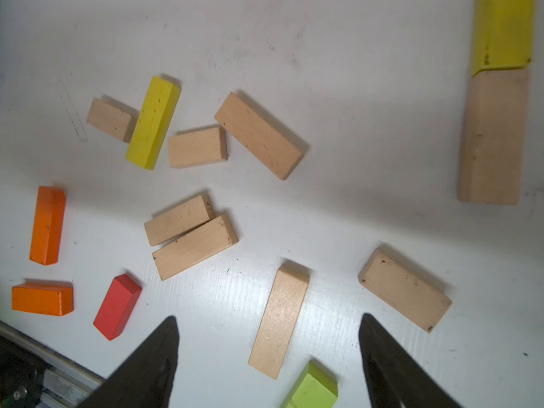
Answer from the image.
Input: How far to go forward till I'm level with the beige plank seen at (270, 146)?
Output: 14.7 cm
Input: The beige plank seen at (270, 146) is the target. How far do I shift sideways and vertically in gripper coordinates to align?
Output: 0.7 cm to the right, 3.5 cm up
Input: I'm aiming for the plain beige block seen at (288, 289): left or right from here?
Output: right
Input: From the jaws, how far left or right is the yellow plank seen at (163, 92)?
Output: 10.5 cm to the left
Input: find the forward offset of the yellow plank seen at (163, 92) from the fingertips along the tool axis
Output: 20.0 cm
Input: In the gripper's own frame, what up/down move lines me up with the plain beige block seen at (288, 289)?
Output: 7.0 cm down
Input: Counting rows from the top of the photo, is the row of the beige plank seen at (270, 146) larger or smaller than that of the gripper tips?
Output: smaller
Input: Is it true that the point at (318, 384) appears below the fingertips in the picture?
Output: yes
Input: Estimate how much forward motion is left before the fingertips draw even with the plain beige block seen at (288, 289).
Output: 8.8 cm
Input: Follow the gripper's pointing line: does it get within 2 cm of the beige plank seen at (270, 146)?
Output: no
